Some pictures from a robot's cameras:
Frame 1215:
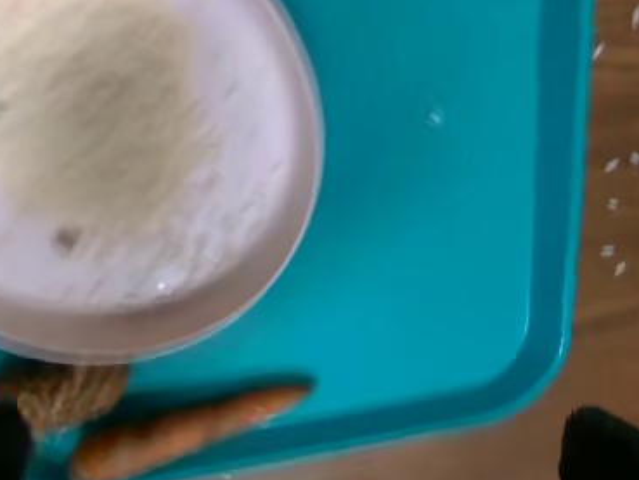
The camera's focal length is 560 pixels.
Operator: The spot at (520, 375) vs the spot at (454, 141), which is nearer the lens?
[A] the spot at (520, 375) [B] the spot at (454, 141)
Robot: B
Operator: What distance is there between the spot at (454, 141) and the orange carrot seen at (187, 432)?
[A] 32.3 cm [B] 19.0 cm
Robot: B
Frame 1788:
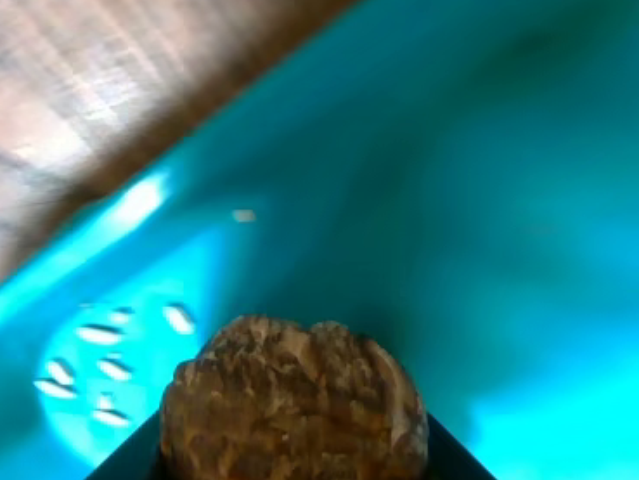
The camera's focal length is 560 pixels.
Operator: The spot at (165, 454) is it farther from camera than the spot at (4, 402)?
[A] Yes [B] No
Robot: B
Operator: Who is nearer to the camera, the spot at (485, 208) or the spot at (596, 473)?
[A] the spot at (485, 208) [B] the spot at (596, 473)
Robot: A
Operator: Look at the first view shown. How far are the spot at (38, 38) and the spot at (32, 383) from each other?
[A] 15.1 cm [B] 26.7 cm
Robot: A
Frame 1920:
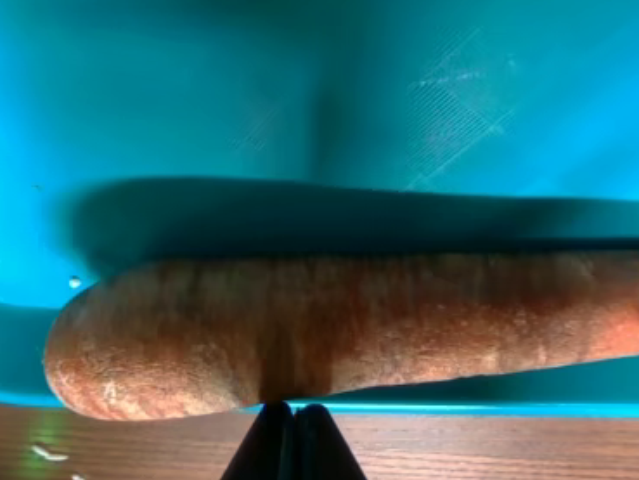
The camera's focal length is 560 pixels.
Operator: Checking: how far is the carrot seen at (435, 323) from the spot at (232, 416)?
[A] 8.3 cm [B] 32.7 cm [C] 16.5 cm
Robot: A
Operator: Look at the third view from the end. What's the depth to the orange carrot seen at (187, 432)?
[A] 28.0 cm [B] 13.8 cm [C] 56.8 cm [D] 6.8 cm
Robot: A
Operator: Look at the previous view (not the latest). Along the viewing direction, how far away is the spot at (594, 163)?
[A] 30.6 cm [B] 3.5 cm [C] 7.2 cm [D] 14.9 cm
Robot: C
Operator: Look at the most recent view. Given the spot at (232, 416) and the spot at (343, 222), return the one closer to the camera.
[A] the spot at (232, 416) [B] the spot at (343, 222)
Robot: B
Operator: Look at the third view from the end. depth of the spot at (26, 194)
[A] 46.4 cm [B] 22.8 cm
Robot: B
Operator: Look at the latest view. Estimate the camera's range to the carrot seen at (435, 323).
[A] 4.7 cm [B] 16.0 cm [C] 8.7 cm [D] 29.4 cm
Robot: C
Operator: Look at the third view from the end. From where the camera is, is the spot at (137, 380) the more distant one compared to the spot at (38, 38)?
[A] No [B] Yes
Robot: B
